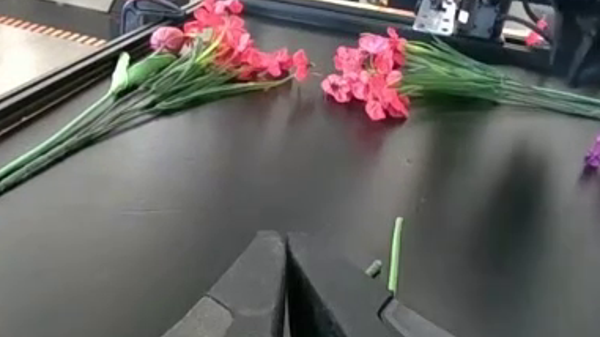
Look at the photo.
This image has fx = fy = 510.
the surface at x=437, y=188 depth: 40.0 centimeters
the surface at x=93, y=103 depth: 44.8 centimeters
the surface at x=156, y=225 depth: 31.7 centimeters
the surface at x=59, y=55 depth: 260.1 centimeters
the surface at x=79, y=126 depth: 40.0 centimeters
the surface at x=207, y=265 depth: 29.4 centimeters
